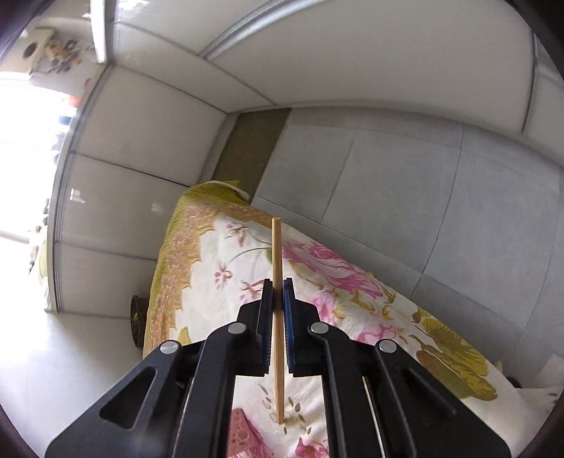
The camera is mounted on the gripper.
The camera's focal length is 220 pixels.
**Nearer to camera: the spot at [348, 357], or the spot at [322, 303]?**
The spot at [348, 357]

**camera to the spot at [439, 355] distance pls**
0.125 m

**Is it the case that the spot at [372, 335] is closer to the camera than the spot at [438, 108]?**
Yes

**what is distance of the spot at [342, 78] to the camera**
0.382 m

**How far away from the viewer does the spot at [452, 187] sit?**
0.350 m

